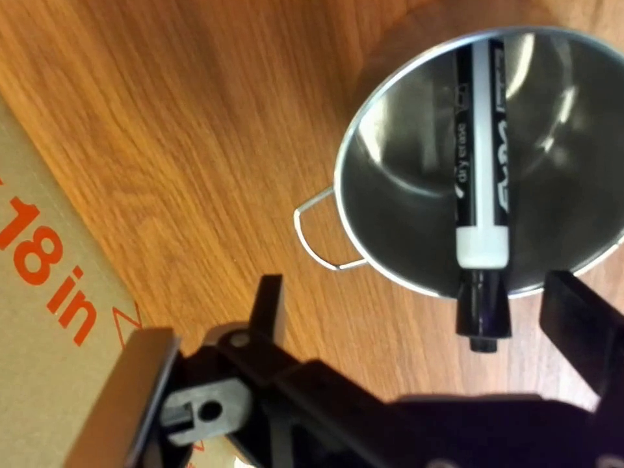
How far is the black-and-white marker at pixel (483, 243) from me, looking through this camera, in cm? 15.9
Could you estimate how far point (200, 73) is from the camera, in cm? 21.1
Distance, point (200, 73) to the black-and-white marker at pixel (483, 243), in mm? 139
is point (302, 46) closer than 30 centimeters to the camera Yes.
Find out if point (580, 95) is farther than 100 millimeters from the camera Yes.
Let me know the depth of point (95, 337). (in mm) 279
